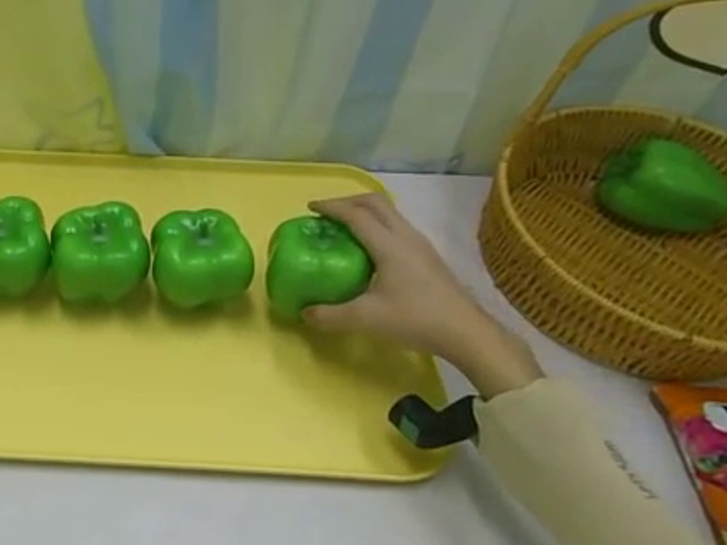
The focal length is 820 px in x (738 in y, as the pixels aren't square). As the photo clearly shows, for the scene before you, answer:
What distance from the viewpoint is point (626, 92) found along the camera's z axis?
0.786 m

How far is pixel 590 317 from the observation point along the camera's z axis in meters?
0.684

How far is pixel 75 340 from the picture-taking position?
0.605 m

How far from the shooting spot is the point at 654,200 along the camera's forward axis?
0.777m

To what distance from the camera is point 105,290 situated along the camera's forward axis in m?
0.588

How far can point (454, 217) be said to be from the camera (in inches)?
31.68

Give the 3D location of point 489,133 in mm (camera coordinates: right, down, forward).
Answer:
(106, -136, 780)

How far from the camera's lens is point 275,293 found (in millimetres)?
622

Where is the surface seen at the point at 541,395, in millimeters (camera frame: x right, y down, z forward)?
(95, 75, 552)

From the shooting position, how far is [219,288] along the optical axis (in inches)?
23.60

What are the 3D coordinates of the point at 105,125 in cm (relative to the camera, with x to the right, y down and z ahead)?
(-21.2, -13.7, 67.8)

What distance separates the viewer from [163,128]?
693 millimetres
